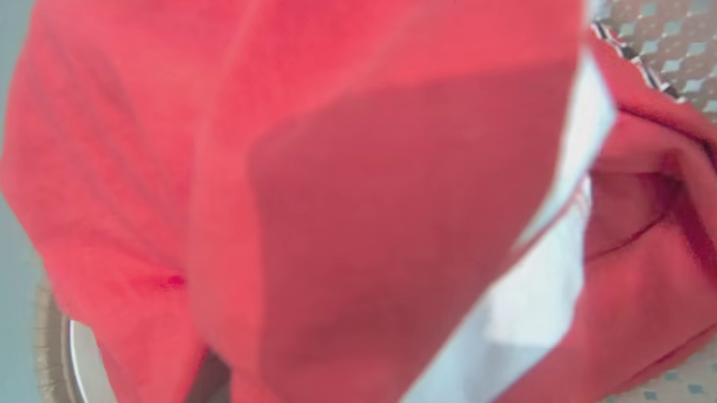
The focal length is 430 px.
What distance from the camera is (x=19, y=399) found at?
1.039 feet

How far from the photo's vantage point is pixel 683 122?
157 mm

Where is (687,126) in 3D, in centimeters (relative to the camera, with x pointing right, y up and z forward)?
(10.9, 2.5, 15.8)

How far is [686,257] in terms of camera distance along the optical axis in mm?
165

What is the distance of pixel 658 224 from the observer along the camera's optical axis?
0.171 metres

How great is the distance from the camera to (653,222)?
17.3cm

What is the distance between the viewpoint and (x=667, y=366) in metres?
0.205

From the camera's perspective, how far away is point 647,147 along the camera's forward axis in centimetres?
15.9

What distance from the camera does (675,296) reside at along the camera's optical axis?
6.52 inches

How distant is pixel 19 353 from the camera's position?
12.63 inches
